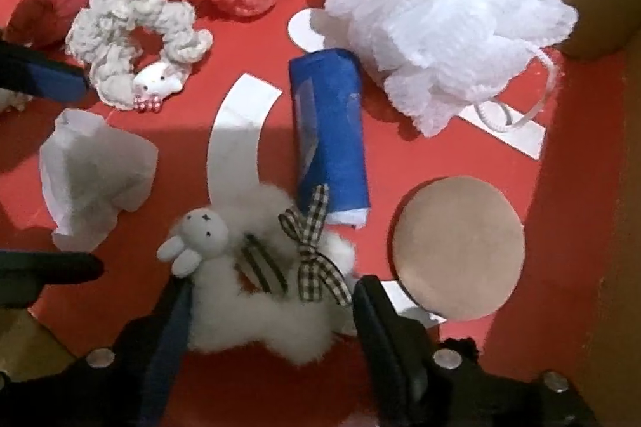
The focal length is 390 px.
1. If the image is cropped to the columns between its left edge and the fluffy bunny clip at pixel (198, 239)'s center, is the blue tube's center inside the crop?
no
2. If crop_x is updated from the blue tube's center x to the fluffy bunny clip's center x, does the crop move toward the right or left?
left
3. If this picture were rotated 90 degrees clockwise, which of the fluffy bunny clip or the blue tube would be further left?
the fluffy bunny clip
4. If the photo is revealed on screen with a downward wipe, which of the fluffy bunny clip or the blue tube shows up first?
the blue tube
